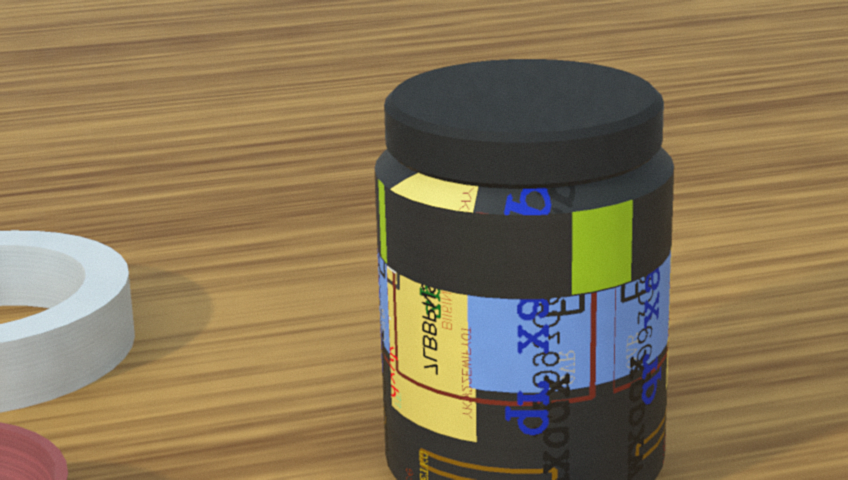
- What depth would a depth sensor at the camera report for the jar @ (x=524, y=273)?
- Approximately 41.4 centimeters
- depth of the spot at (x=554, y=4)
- Approximately 103.6 centimeters
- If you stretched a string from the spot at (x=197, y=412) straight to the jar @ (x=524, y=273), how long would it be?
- Approximately 15.0 centimeters
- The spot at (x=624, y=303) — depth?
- Approximately 42.6 centimeters
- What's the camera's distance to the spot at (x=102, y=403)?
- Approximately 52.6 centimeters
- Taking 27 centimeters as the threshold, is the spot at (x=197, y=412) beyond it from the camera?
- Yes
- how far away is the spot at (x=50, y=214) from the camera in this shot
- Approximately 69.4 centimeters
